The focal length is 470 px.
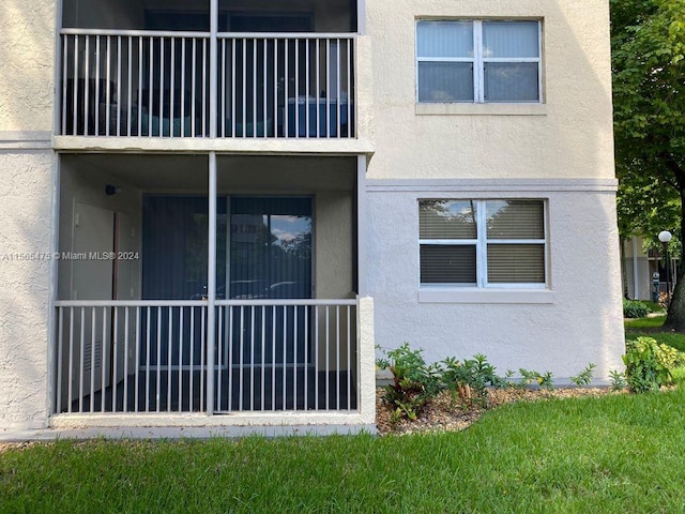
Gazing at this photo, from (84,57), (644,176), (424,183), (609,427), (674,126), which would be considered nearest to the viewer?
(609,427)

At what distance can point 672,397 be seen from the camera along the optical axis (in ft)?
19.4

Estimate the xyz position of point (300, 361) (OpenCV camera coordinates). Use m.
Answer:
(-0.69, 1.70, 7.71)

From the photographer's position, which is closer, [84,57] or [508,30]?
[84,57]

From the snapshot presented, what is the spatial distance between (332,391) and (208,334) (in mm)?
1950

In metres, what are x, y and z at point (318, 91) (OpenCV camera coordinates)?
(-0.28, -1.91, 5.47)

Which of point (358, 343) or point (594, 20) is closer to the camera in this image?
point (358, 343)

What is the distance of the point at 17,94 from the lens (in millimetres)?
5285

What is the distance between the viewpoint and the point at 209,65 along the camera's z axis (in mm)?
6004

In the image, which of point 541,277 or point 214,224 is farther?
point 541,277

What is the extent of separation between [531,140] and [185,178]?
5.28 metres

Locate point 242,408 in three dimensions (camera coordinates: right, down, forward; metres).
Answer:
(-1.17, 1.77, 5.55)

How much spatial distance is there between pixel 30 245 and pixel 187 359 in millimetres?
3143

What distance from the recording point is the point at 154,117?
6.00m

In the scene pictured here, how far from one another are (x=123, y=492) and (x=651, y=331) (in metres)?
12.5

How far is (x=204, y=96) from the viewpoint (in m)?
5.47

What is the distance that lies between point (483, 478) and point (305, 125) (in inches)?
161

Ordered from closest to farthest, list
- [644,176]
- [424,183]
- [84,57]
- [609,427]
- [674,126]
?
[609,427]
[84,57]
[424,183]
[674,126]
[644,176]

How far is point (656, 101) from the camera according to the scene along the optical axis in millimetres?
9109

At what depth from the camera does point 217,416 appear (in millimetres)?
5227

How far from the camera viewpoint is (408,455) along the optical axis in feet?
14.1

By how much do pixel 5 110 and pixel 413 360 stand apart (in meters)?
5.54

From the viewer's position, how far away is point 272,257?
7.82m
